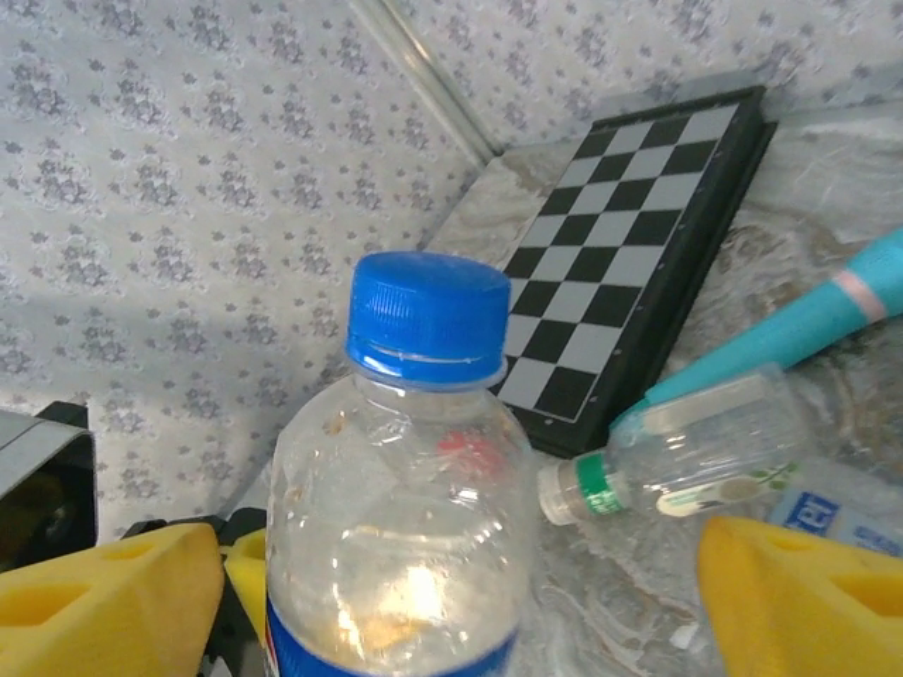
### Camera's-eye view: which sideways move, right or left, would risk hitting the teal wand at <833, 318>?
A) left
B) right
B

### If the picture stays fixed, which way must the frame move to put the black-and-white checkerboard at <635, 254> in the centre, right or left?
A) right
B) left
A

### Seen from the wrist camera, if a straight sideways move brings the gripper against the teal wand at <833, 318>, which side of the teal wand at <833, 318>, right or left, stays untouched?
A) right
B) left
A

